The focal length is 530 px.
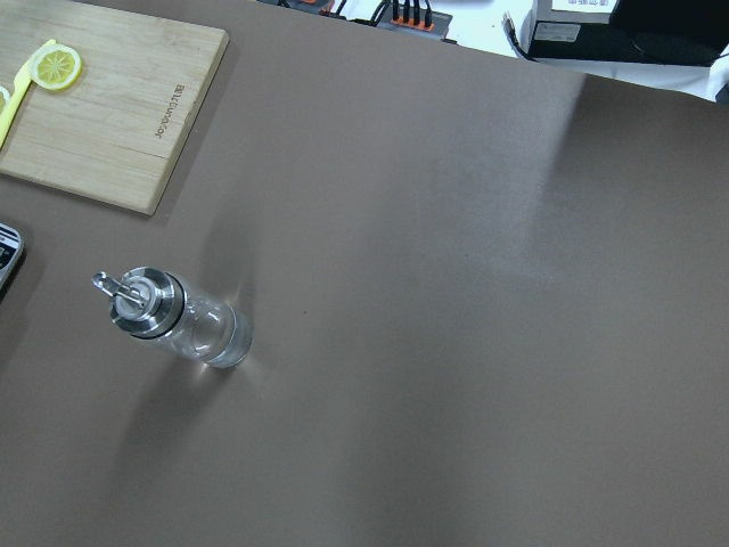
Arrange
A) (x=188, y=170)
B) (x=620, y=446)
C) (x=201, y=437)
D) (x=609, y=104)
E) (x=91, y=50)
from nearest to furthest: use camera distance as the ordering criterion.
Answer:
(x=620, y=446) → (x=201, y=437) → (x=609, y=104) → (x=188, y=170) → (x=91, y=50)

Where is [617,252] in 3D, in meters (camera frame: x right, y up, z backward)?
(0.246, 0.019, -0.514)

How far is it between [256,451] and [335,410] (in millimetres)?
85

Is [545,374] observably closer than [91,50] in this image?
Yes

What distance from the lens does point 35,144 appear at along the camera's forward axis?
617 mm

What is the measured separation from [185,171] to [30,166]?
0.184m

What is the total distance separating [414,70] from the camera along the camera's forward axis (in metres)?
0.596

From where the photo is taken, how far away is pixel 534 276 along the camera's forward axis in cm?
51.8

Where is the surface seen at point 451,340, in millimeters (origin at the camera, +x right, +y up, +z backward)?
(83, -66, -511)

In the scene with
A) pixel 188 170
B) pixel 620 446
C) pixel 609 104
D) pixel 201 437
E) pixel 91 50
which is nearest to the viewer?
pixel 620 446

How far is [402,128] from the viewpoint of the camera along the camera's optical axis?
57.8 cm

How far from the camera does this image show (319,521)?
1.585ft

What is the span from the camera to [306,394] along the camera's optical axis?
0.515 metres

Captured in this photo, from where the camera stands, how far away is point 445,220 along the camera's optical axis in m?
0.545

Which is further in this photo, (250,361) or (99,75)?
(99,75)

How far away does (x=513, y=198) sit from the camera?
54.1 centimetres

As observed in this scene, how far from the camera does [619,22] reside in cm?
54.6

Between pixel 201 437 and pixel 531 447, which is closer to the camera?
pixel 531 447

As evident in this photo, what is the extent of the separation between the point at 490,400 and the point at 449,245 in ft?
0.515

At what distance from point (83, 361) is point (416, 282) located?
1.175 feet

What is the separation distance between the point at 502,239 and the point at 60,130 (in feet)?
1.711

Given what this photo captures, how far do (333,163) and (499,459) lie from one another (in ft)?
1.130

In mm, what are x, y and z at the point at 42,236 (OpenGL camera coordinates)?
(-369, 40, -600)
